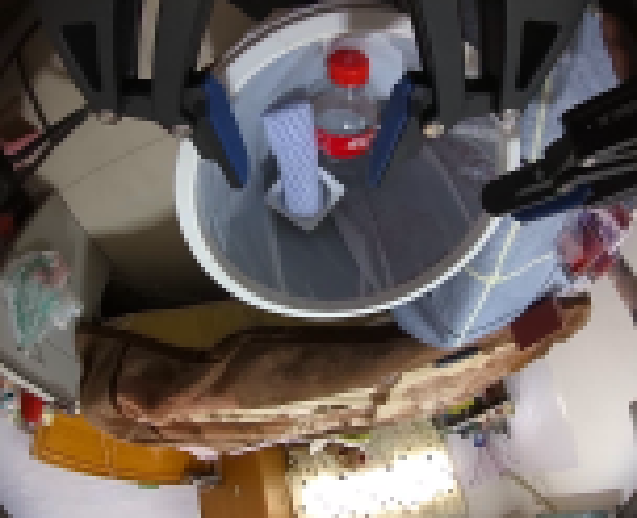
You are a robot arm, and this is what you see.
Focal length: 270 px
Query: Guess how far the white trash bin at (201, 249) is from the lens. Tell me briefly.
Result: 159 mm.
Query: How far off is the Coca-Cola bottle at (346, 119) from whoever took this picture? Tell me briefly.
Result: It's about 194 mm away.
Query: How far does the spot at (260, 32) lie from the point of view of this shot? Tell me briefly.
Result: I'd say 81 mm.
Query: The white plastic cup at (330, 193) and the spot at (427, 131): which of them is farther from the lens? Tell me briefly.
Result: The white plastic cup at (330, 193), by depth.
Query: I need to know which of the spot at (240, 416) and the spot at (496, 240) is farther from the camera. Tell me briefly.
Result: The spot at (240, 416) is deeper.
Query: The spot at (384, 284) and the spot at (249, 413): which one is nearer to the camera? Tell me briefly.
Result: Should be the spot at (384, 284).
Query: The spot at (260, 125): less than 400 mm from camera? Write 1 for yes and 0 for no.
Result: 1
